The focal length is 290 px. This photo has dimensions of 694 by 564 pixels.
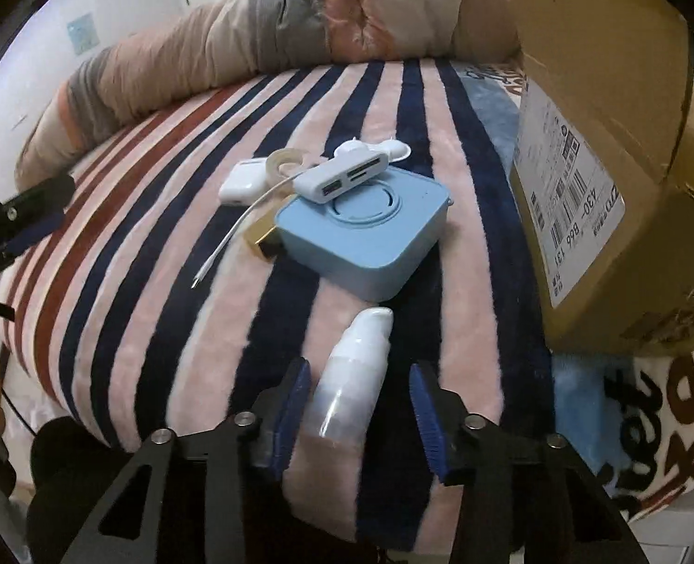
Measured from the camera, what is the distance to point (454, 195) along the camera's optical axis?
7.34 inches

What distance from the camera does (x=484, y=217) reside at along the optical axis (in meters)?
0.172

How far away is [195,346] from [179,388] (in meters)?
0.026

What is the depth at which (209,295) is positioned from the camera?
16.1cm

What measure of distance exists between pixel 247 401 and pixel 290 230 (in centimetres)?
8.9

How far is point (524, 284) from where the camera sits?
0.141 m

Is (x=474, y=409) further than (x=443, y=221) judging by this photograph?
No

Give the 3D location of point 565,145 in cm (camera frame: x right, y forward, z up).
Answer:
(9.7, 8.9, 6.3)

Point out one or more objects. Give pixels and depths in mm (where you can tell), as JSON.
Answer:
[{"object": "open box", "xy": [603, 177]}, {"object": "pump bottle", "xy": [354, 372], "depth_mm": 111}, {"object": "bed", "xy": [180, 265], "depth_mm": 180}]

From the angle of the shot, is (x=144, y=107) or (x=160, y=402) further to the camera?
(x=144, y=107)

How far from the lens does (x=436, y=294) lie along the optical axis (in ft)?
0.473

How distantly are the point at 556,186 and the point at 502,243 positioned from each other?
57mm

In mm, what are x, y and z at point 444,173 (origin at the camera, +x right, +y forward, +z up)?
(74, 202, 85)

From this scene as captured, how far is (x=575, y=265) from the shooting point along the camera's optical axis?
0.092 metres

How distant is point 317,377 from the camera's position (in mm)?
125

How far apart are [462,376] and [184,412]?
0.140 metres

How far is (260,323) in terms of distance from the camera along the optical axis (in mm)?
145

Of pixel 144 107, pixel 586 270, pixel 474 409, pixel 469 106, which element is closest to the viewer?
pixel 586 270
